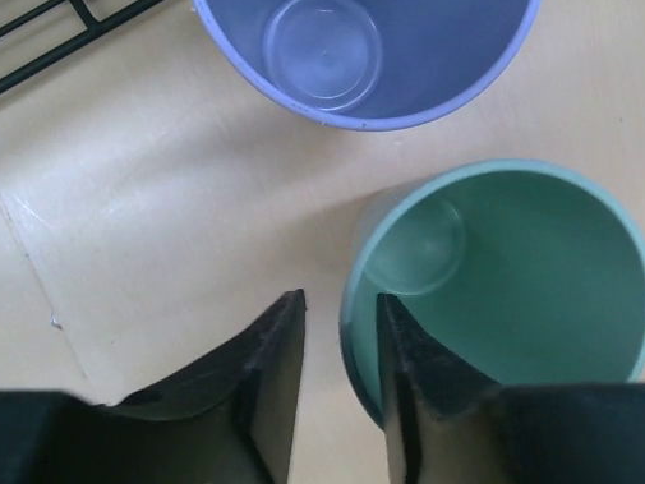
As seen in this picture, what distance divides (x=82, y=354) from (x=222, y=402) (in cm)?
20.2

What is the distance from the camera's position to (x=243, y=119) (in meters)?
0.232

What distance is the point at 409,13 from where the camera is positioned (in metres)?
0.183

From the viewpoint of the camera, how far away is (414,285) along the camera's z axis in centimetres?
23.4

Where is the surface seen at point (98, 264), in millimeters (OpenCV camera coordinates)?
(-102, 11, 237)

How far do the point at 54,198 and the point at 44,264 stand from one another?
0.031m

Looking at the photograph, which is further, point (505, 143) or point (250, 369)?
point (505, 143)

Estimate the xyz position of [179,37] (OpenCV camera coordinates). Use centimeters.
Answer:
(-6.2, -9.0, 22.4)

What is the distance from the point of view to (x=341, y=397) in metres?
0.258

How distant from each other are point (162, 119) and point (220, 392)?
18.0cm

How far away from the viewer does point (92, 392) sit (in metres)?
0.246

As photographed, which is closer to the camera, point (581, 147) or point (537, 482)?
point (537, 482)

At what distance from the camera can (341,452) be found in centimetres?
26.3

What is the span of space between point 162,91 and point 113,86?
21mm

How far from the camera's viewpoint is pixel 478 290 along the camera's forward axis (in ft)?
0.667

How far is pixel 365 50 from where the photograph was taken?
0.734 ft

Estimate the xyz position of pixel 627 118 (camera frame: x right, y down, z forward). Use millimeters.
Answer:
(159, -65, 248)

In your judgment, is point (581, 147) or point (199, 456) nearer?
point (199, 456)

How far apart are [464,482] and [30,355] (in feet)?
0.818

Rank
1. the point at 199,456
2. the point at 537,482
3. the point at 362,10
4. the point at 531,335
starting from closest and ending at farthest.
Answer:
the point at 537,482, the point at 199,456, the point at 531,335, the point at 362,10

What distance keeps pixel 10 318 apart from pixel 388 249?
17.6 centimetres

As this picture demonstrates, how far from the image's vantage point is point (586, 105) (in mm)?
245

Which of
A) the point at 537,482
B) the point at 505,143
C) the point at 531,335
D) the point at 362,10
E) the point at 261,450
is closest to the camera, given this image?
the point at 537,482
